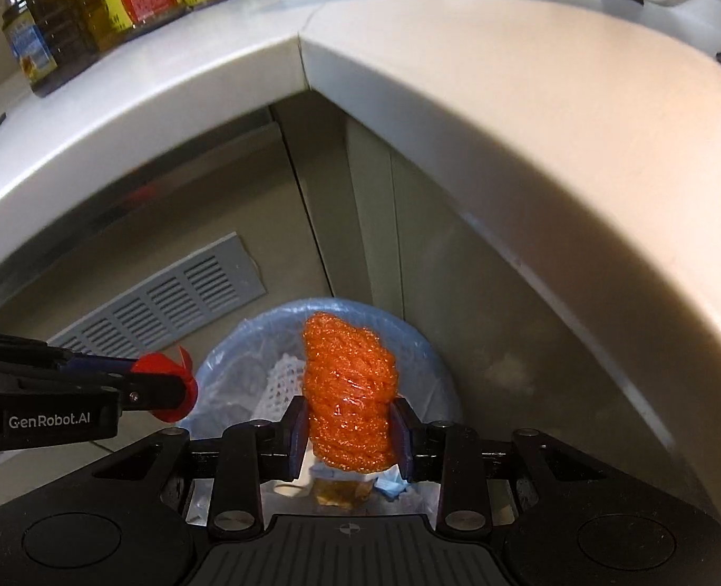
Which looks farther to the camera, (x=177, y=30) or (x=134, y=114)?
(x=177, y=30)

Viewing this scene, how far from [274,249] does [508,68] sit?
0.802 feet

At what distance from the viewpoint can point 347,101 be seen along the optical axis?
0.613 ft

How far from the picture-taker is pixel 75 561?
0.04 m

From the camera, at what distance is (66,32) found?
1.011 ft

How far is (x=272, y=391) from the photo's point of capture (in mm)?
384

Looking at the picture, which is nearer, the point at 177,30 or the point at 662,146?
the point at 662,146

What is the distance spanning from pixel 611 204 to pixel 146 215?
275 millimetres

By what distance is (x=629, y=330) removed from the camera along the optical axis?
0.09 meters

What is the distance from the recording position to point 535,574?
4.1cm

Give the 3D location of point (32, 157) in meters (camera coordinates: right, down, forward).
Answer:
(-0.213, -0.093, 0.182)

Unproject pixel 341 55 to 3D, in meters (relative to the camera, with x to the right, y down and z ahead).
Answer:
(-0.008, -0.114, 0.165)

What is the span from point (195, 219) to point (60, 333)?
16.1 centimetres

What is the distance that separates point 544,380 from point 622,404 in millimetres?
55

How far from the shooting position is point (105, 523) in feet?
0.15

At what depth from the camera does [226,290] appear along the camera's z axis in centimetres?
33.7

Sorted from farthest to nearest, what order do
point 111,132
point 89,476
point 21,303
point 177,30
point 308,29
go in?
point 177,30 → point 21,303 → point 308,29 → point 111,132 → point 89,476

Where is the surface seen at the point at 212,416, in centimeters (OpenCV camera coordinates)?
(-13.6, 11.3, 33.4)

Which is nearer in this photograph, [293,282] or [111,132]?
[111,132]

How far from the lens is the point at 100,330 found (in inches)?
11.47

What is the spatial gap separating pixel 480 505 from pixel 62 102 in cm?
43.1

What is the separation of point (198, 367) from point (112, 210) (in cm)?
20.3

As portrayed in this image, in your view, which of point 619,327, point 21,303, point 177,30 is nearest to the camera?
point 619,327
